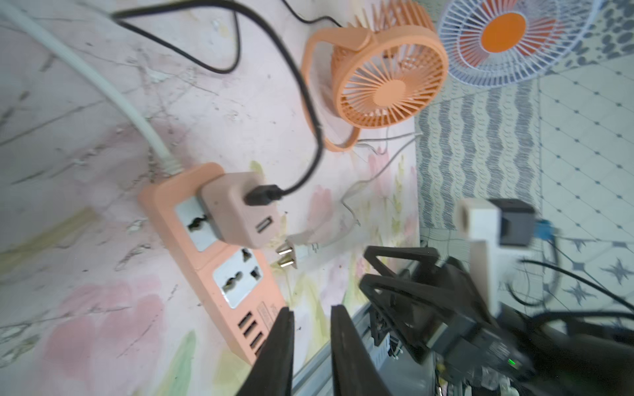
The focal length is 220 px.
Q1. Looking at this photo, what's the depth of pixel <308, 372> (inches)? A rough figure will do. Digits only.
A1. 11

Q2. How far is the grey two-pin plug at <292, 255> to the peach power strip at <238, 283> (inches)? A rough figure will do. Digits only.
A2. 3

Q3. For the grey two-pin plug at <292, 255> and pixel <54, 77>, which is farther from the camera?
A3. grey two-pin plug at <292, 255>

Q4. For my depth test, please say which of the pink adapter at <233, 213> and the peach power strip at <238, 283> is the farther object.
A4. peach power strip

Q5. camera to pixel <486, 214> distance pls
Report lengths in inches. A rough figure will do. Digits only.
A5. 7

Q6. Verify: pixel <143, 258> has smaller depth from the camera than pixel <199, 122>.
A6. yes

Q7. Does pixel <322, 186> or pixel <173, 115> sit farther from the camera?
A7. pixel <322, 186>

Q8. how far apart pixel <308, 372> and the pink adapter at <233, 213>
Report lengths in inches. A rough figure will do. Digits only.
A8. 10

